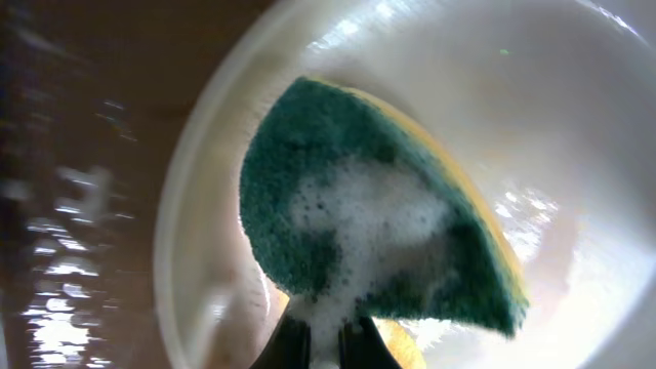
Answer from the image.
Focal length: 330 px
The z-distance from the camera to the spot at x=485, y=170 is 0.107 m.
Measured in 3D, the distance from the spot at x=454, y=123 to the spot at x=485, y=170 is 0.019 m.
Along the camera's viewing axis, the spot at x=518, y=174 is 0.109 m out.
